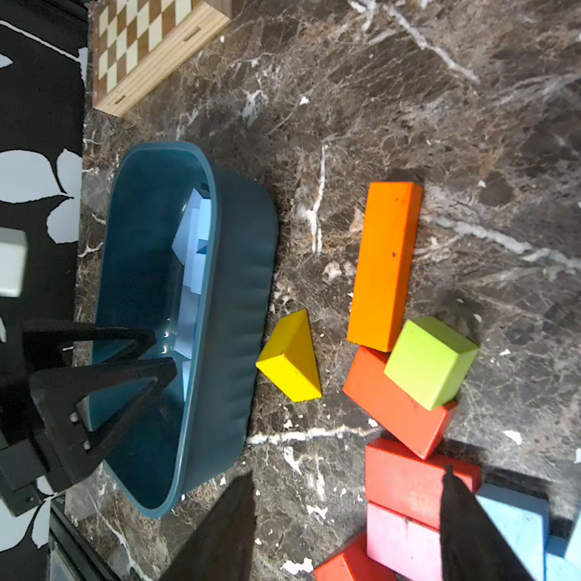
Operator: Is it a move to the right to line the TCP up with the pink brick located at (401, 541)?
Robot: yes
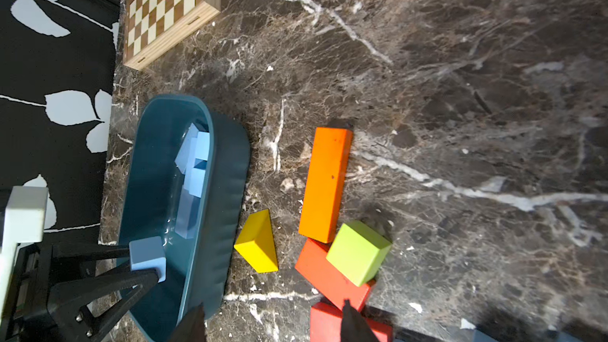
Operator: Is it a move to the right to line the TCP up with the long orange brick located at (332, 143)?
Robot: yes
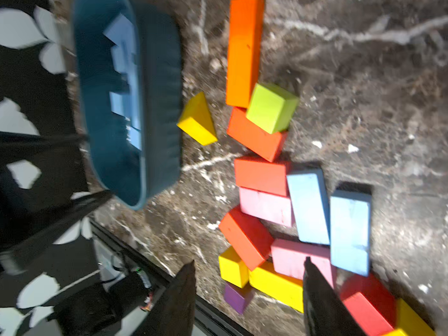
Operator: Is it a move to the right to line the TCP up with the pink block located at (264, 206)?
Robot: yes
